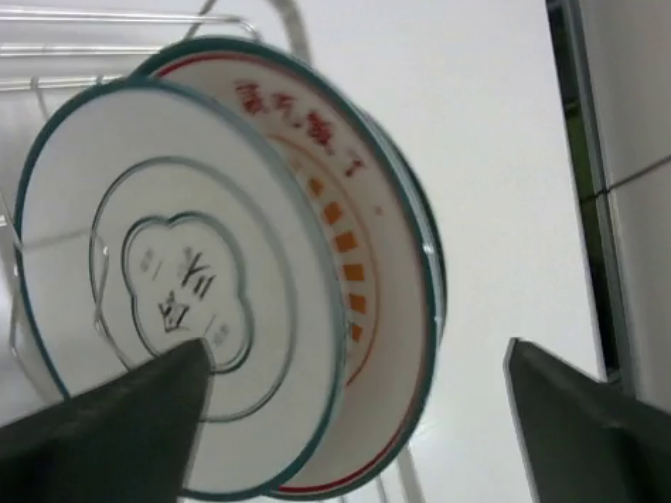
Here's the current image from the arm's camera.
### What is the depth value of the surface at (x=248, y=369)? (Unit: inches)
8.2 inches

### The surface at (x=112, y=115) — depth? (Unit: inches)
8.6 inches

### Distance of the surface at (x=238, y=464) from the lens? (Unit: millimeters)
213 millimeters

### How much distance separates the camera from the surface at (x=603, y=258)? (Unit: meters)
0.815 meters

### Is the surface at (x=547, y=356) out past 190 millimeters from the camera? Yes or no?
no

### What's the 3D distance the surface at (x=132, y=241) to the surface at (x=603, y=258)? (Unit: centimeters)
76.0 centimeters

